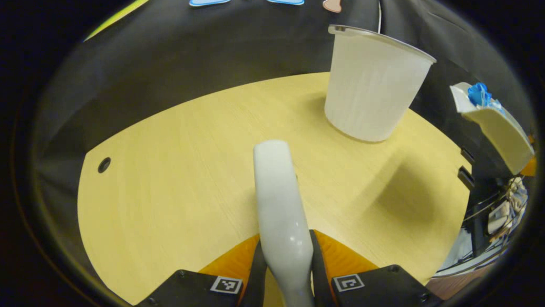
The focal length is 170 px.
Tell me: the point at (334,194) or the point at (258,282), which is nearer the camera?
point at (258,282)
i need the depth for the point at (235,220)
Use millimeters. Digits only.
187
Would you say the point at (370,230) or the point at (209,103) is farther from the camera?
point at (209,103)
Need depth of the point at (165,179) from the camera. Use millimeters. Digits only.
224
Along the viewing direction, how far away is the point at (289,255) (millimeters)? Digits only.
93
